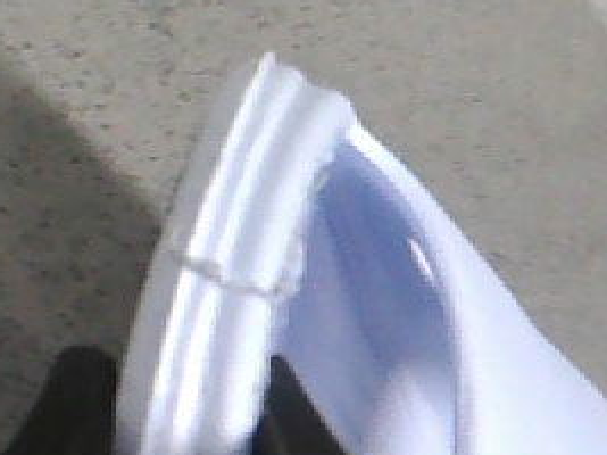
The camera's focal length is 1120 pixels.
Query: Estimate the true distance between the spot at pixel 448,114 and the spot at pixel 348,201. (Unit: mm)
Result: ~258mm
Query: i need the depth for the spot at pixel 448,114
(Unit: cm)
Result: About 40.4cm.
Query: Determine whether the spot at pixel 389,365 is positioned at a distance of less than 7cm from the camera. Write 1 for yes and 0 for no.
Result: 0
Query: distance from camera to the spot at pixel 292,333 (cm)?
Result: That's 14.6cm.
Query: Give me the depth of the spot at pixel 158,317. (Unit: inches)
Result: I'd say 3.9in.
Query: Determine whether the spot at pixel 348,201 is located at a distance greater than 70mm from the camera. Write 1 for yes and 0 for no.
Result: 1
